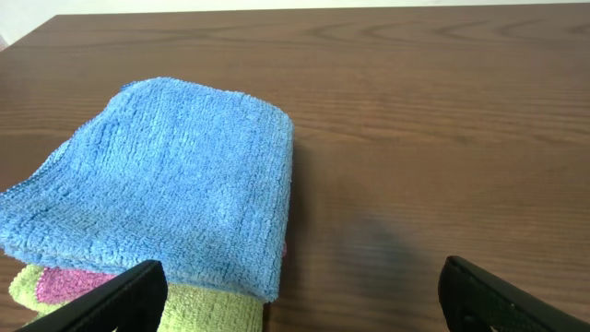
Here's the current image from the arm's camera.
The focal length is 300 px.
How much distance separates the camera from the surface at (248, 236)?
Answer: Roughly 16.1 centimeters from the viewpoint.
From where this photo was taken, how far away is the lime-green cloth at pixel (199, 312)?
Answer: I'd estimate 18.3 centimeters.
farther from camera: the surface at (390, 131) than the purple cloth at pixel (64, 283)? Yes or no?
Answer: yes
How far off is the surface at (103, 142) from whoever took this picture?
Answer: About 19.1 centimeters from the camera.
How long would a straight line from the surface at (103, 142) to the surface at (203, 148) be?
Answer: Just about 6.4 centimeters.
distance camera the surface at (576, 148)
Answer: It's about 28.6 centimeters away.
